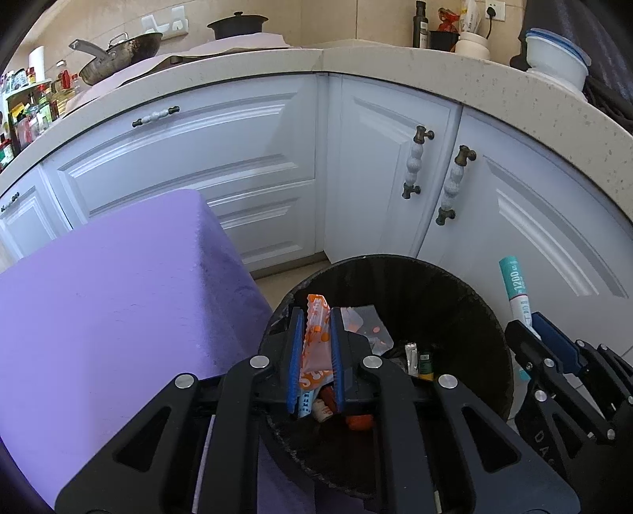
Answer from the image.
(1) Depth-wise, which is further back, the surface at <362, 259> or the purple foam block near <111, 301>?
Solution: the surface at <362, 259>
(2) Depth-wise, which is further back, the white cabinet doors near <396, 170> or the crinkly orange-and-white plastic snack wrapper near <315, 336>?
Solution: the white cabinet doors
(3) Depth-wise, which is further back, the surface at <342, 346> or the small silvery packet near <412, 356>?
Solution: the small silvery packet near <412, 356>
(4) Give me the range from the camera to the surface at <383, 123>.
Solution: 38.0 cm
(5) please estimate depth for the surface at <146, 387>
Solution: 10.7 cm
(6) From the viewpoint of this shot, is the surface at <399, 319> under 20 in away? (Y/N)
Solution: Y
